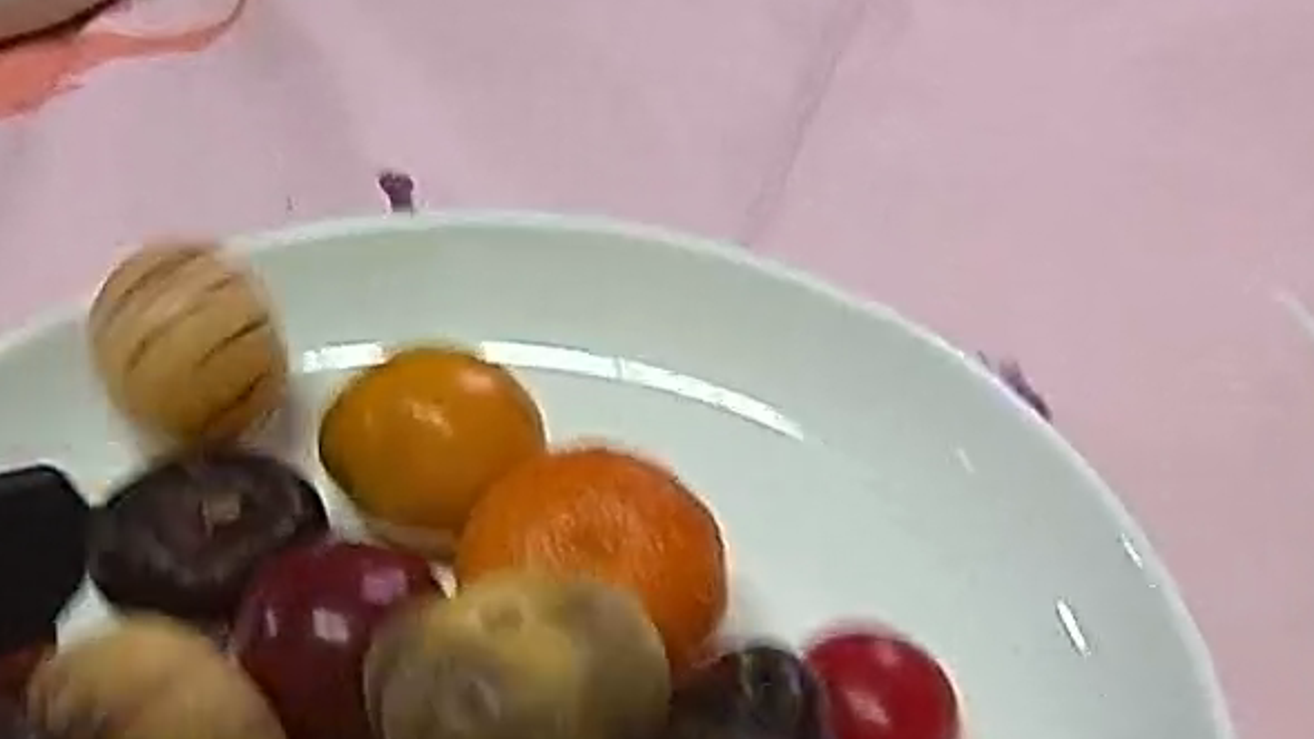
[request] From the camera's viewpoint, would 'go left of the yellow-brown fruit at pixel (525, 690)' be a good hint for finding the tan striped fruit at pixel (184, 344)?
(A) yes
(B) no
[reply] (A)
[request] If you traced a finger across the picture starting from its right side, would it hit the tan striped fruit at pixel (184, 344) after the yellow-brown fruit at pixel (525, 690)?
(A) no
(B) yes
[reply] (B)
